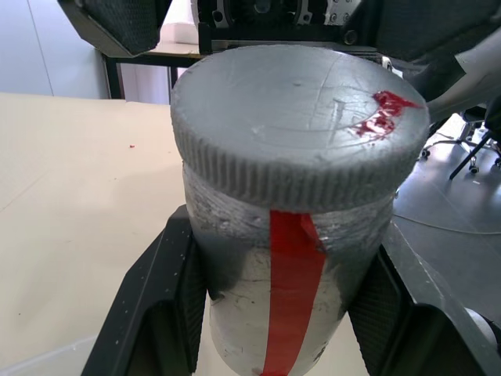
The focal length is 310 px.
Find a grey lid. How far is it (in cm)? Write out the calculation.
Location: (272, 119)
Opposite edges: (172, 112), (422, 145)
Size in the image = √((422 − 172)² + (145 − 112)²) = 252 px
Actual size ≈ 4.7 cm
Depth = focal length × actual size / size in the image = 310 × 4.7 / 252 = 5.8 cm
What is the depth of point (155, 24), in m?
0.089
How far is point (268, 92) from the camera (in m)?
0.061
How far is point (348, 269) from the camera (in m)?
0.062
